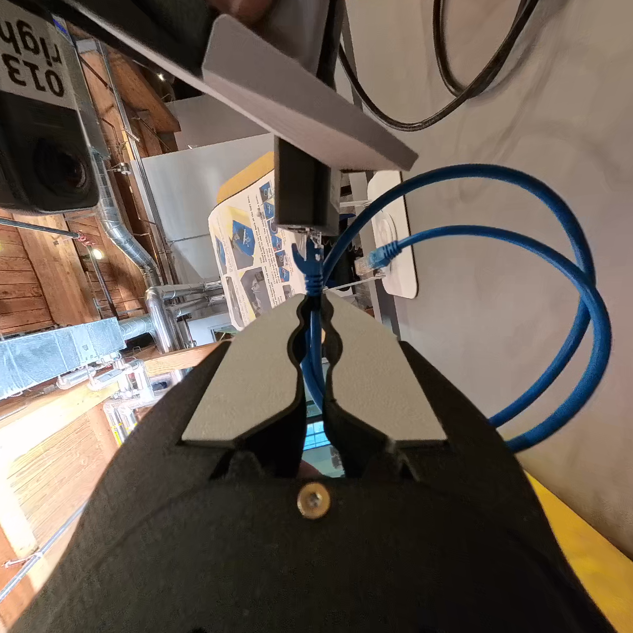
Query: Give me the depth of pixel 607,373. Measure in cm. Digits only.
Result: 18
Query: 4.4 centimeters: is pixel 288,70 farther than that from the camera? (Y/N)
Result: Y.
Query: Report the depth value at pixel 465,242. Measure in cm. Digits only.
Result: 29
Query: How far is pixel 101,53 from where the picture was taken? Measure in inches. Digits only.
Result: 148
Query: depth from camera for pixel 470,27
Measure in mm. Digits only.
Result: 218
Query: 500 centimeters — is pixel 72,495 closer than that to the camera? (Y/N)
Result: Y.
